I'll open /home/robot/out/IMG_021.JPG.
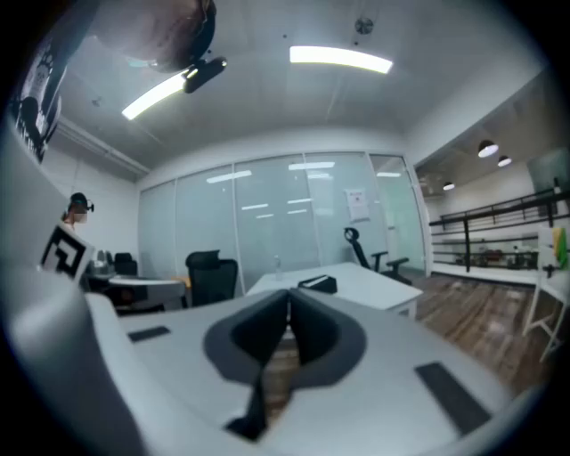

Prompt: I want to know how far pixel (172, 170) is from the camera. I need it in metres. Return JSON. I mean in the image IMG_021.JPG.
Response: {"estimate_m": 1.99}

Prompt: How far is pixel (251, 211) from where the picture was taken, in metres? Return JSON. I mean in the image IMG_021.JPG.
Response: {"estimate_m": 1.83}

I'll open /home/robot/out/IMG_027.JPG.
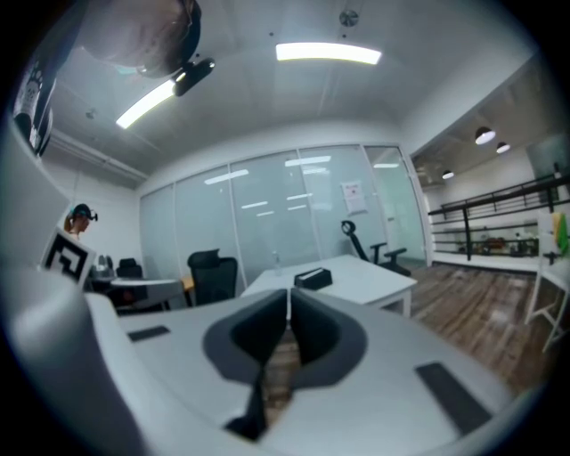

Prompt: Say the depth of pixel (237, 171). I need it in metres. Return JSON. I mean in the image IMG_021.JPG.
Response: {"estimate_m": 1.92}

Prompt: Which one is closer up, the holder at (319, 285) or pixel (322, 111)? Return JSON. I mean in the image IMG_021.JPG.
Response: {"estimate": "holder at (319, 285)"}

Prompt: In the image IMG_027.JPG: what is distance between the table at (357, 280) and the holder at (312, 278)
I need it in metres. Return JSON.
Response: {"estimate_m": 0.28}

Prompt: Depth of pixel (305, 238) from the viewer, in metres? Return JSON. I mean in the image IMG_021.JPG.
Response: {"estimate_m": 1.77}

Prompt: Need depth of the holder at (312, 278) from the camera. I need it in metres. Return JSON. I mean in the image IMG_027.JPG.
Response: {"estimate_m": 0.75}

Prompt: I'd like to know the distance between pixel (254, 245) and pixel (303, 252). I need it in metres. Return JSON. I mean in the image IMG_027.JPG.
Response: {"estimate_m": 0.67}

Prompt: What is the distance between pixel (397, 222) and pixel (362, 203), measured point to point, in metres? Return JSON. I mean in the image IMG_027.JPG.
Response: {"estimate_m": 0.72}

